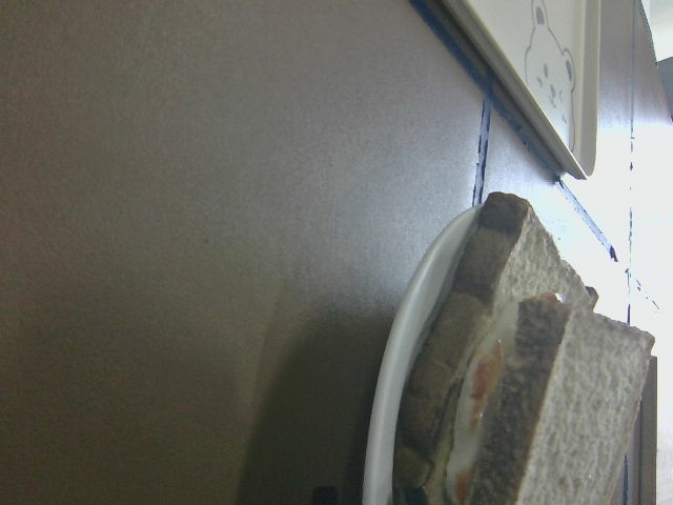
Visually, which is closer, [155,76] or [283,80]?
[155,76]

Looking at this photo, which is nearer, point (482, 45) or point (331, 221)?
point (331, 221)

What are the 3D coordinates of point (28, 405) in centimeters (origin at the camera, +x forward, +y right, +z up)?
(10.0, -6.3, -3.1)

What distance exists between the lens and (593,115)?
16.23 inches

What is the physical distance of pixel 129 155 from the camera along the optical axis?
0.118m

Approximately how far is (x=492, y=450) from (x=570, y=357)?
3.8 centimetres

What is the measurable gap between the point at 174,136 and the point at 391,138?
10.1 cm

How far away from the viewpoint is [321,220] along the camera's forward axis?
6.60 inches

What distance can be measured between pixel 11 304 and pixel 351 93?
0.432 ft

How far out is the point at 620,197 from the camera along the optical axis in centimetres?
53.7

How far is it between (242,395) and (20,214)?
73 mm

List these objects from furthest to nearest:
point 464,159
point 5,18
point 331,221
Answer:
point 464,159 > point 331,221 > point 5,18

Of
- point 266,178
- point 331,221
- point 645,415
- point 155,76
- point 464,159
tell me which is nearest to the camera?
point 155,76

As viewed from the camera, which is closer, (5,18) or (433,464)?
(5,18)

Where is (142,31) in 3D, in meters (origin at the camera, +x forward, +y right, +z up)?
(0.121, -0.048, 0.056)

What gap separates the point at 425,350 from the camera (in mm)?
170

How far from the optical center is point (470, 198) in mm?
256

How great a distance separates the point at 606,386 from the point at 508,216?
0.074 m

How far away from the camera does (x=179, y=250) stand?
12.7 cm

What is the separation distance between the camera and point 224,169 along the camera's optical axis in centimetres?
13.8

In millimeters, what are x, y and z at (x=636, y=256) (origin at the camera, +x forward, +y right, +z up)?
(591, 363, -1)

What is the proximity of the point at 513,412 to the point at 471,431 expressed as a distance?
0.015 metres

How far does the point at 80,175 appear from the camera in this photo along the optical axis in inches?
4.29
